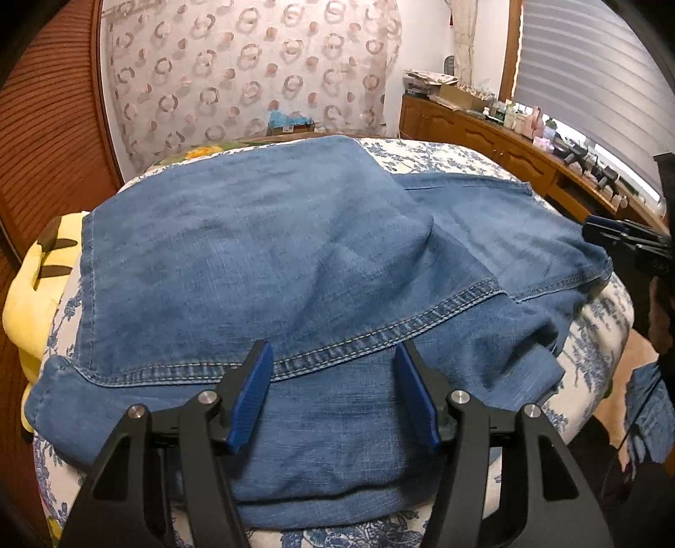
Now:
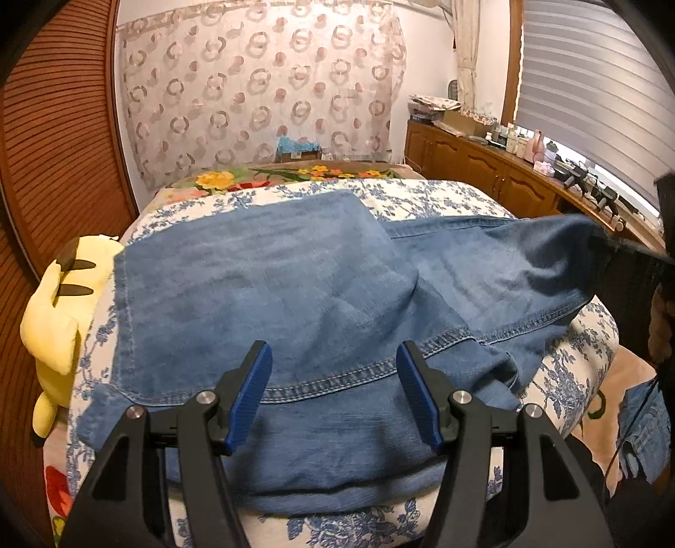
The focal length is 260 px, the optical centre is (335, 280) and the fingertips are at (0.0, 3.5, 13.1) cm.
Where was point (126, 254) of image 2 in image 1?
[95, 214]
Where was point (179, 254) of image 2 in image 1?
[152, 206]
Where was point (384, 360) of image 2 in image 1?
[398, 321]
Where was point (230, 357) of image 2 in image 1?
[203, 321]
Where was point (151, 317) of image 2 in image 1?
[116, 279]
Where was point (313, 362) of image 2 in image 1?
[308, 326]
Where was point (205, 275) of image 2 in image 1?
[178, 226]
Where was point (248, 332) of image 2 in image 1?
[226, 291]
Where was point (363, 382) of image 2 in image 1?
[372, 350]
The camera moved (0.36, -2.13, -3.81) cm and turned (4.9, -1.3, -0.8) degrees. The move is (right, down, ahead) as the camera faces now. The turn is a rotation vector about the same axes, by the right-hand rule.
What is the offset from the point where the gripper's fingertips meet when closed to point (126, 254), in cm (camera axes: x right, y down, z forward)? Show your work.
In image 1: (95, 214)
Lens distortion: too large to triangulate
Estimated depth: about 19.3 cm
Right of the camera: about -20.4 cm
Down from the camera: about -2.5 cm
Offset = (right, down, depth) - fingertips = (-20.4, -2.5, 19.3) - (0.0, 3.5, 13.1) = (-20.4, -6.0, 6.2) cm
Is that point where the fingertips would close? no
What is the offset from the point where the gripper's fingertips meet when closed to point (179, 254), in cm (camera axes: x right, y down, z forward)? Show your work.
In image 1: (152, 206)
Lens distortion: too large to triangulate
Estimated depth: about 20.2 cm
Right of the camera: about -13.9 cm
Down from the camera: about -2.3 cm
Offset = (right, down, depth) - fingertips = (-13.9, -2.3, 20.2) - (0.0, 3.5, 13.1) = (-13.9, -5.8, 7.1) cm
Is that point where the fingertips would close? no
